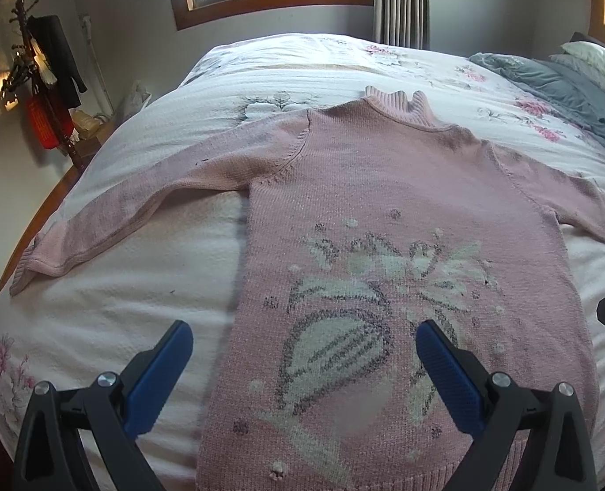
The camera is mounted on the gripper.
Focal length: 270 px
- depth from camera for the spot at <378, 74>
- The range from the camera to the spot at <378, 74> is 60.8 centimeters.
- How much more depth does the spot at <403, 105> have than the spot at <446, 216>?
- The camera's distance to the spot at <403, 105> is greater than its distance to the spot at <446, 216> by 14.5 centimeters.
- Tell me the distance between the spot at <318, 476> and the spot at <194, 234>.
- The spot at <194, 234> lies at a distance from the spot at <318, 476> of about 24.8 centimeters.
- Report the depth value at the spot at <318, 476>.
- The camera sees the spot at <318, 476> at a depth of 13.5 centimeters.
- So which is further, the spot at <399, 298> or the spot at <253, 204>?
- Comparing the spot at <399, 298> with the spot at <253, 204>, the object at greater depth is the spot at <253, 204>.
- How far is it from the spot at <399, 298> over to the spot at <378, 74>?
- The real-world distance between the spot at <399, 298> and the spot at <378, 74> is approximately 65.1 centimeters.
